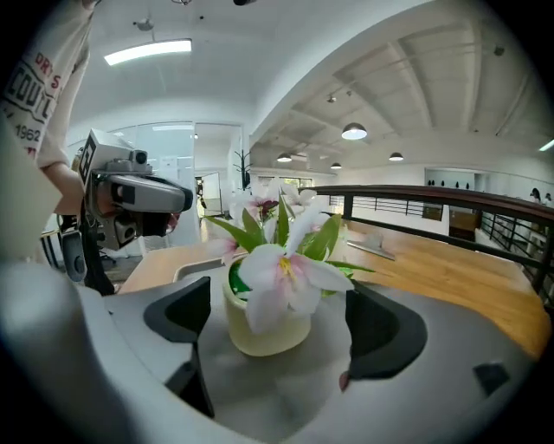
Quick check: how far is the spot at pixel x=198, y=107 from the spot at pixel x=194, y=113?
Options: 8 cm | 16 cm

16 cm

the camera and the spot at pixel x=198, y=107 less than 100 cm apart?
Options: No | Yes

No

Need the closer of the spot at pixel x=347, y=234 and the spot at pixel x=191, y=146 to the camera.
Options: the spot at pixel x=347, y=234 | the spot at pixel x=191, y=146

the spot at pixel x=347, y=234

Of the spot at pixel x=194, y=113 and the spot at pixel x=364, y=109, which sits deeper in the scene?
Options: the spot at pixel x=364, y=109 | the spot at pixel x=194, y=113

the spot at pixel x=364, y=109

